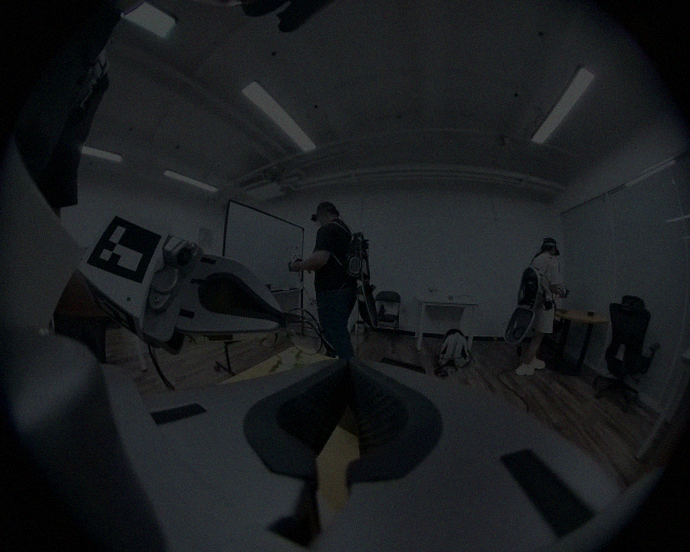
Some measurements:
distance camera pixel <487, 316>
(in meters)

2.35 metres

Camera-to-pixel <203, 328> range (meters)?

0.12 metres

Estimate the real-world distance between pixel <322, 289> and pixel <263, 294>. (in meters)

1.14 metres

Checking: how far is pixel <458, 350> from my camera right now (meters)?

1.71 metres

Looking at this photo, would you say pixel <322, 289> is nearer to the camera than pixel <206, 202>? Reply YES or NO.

YES

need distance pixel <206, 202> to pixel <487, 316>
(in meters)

7.24 metres

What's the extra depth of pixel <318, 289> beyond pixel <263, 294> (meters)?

1.16 metres

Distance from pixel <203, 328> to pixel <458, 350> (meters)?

2.35 metres

